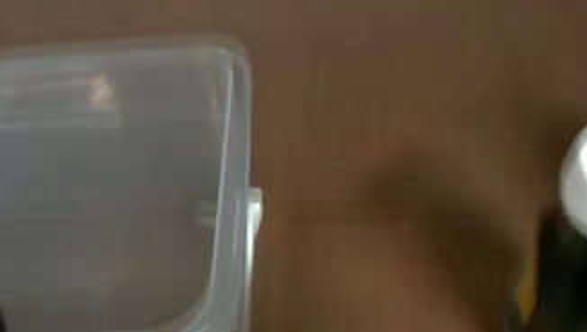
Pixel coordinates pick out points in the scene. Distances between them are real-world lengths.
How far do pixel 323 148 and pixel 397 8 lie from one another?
137 mm

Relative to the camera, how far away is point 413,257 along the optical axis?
28.1 cm

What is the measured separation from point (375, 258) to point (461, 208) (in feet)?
0.172

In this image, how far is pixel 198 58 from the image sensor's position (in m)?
0.239

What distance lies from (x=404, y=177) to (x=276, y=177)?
0.222 feet

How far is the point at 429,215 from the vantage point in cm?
29.5

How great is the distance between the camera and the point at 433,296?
0.881 feet

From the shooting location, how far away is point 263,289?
277 mm

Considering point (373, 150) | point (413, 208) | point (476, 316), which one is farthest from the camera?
point (373, 150)

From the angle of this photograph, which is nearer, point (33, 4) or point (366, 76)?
point (366, 76)

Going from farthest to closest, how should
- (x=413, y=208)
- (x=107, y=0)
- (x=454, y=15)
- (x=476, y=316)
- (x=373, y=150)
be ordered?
(x=107, y=0) → (x=454, y=15) → (x=373, y=150) → (x=413, y=208) → (x=476, y=316)

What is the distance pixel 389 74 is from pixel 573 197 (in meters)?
0.198

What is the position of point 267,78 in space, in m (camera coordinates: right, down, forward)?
(-0.016, -0.056, 0.367)

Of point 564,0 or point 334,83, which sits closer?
point 334,83

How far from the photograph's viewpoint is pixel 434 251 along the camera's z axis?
0.926 ft

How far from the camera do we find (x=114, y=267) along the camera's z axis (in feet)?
0.950

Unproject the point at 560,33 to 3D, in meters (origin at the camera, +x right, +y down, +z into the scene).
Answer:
(0.172, -0.085, 0.371)

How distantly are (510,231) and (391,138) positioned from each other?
0.080m

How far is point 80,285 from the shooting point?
285 millimetres

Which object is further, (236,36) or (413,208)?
(236,36)

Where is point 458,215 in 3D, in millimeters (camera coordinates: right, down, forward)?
(81, 24, 293)

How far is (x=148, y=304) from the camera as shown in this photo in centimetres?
27.7

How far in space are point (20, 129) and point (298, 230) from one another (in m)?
0.143
